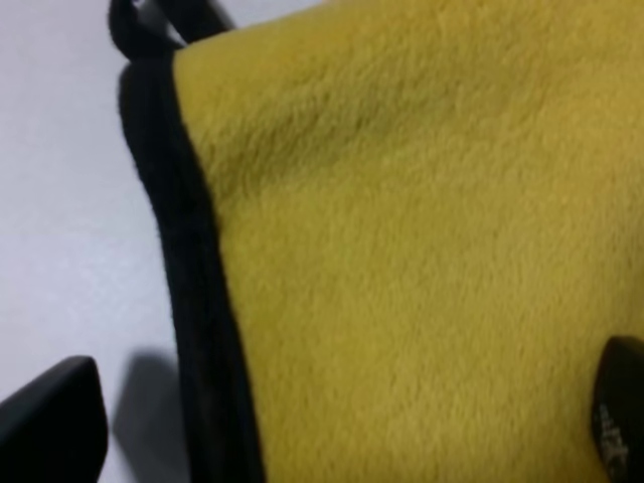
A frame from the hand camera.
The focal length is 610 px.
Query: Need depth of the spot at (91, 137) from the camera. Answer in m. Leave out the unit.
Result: 0.16
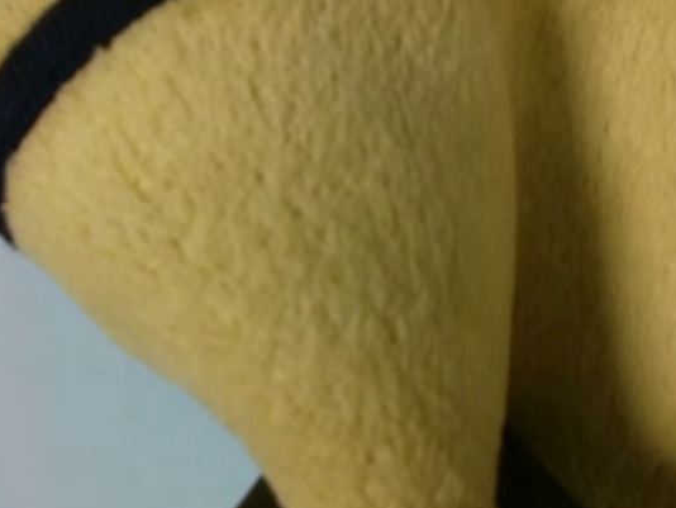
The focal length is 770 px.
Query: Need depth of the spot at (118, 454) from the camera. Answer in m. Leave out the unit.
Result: 0.22
